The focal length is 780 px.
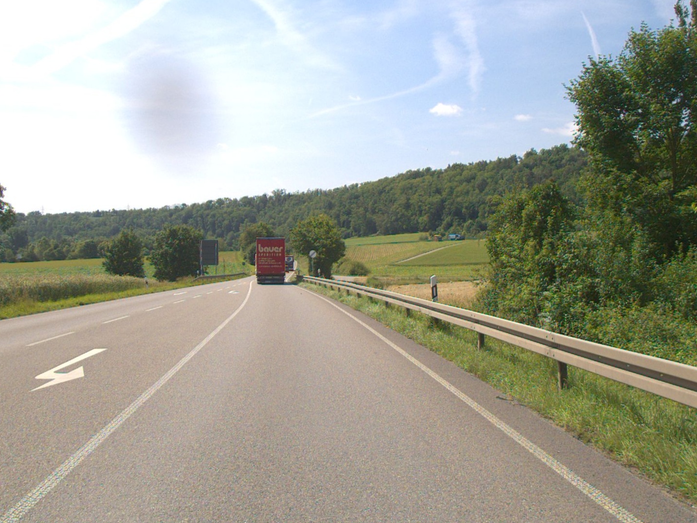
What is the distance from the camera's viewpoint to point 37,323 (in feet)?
72.4

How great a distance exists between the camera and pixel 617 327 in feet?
54.7

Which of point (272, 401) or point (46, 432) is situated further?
point (272, 401)

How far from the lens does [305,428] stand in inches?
297

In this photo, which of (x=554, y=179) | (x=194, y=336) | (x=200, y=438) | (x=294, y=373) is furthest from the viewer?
(x=554, y=179)

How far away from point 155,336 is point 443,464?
38.6ft

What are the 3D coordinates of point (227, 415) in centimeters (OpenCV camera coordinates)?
(-126, 153, 810)

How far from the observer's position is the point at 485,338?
1347 cm

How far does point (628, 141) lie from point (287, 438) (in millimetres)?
22555

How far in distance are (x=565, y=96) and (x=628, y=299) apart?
11003mm

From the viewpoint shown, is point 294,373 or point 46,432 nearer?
point 46,432

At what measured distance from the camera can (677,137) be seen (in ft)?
97.5

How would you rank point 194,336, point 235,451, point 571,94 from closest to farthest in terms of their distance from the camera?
1. point 235,451
2. point 194,336
3. point 571,94

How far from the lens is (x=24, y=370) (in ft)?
37.6

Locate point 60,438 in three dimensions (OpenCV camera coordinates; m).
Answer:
(-2.60, 1.53, 6.94)

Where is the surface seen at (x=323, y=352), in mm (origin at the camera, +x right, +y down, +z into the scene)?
(-455, 1564, 14161)

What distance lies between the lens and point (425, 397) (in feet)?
30.7

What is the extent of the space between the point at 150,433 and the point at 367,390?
3.31m

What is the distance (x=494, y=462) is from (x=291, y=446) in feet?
5.62

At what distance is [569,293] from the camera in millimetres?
20216

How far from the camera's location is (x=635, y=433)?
22.7 feet

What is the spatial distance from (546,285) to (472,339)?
28.3ft

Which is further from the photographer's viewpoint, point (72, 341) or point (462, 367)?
point (72, 341)
